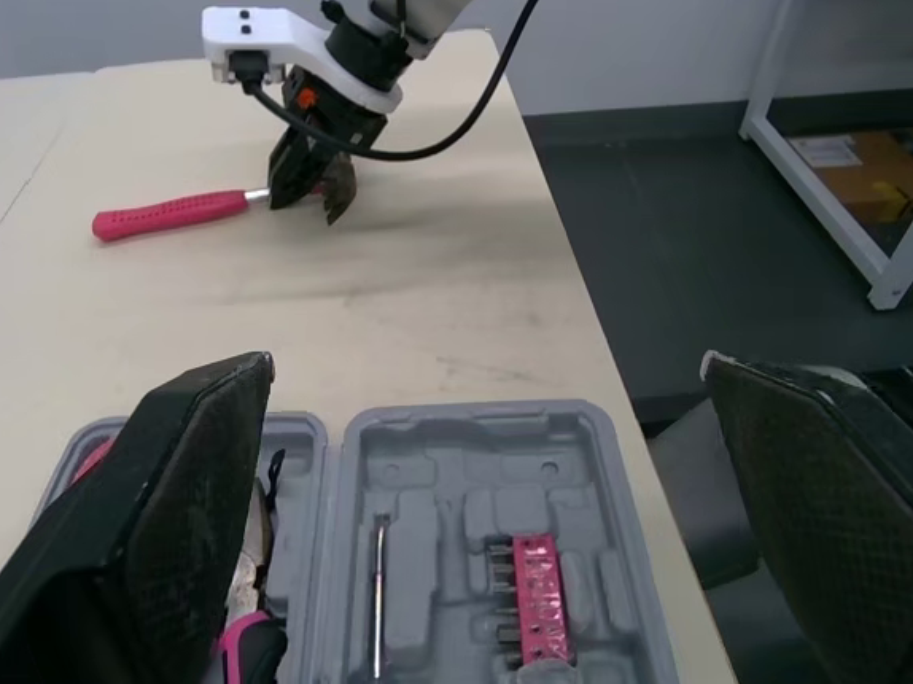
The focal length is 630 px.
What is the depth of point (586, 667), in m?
0.222
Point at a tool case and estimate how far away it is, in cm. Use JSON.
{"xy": [471, 476], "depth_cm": 27.8}
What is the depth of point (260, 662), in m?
0.214
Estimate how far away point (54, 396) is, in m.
0.328
